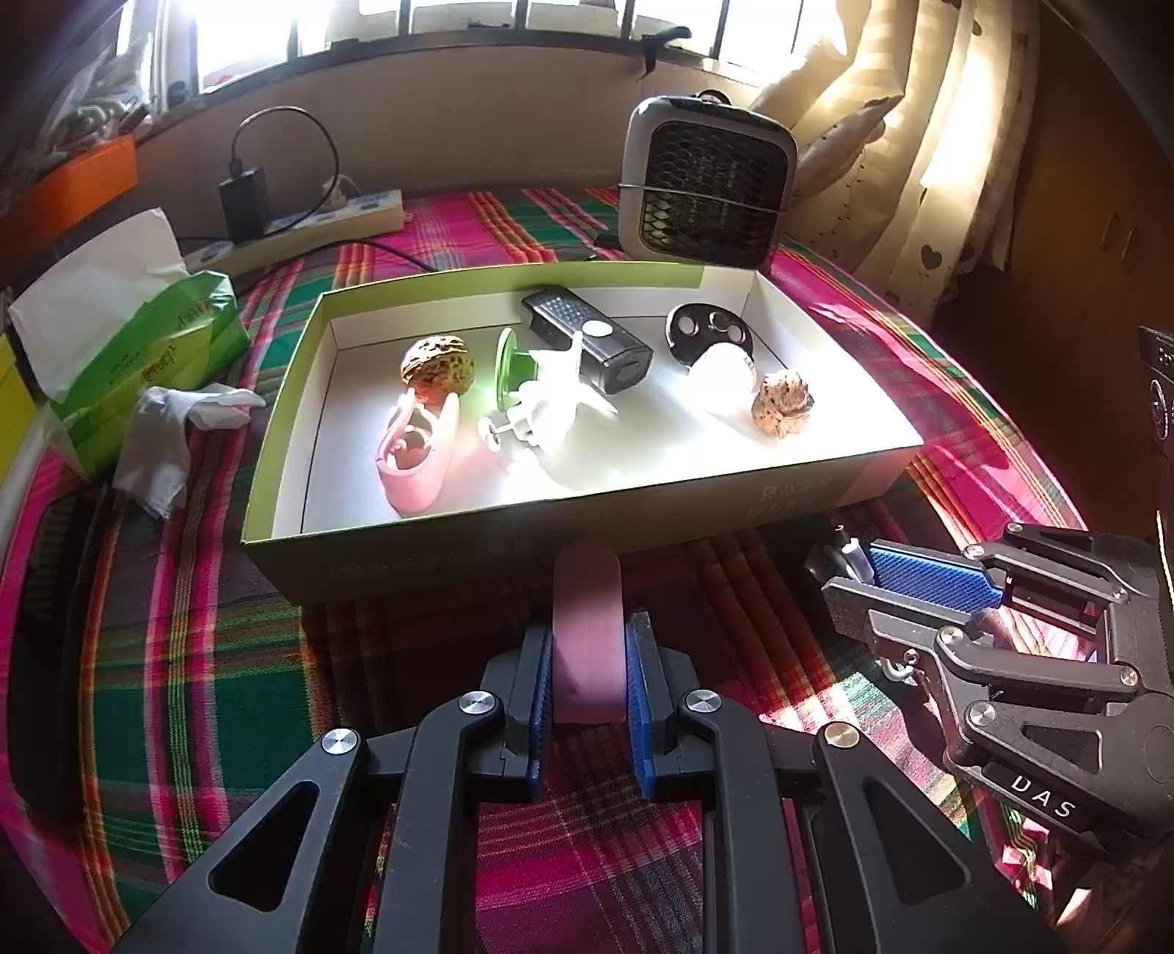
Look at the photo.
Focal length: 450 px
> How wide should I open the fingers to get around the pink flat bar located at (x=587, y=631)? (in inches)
0.7in.
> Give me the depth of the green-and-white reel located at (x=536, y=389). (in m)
0.153m.
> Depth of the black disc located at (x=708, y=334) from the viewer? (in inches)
8.1in.
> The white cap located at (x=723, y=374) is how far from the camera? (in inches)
7.1in.
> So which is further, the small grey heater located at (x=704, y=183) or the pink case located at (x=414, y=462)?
The small grey heater.
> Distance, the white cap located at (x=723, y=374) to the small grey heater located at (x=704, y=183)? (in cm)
16.0cm.
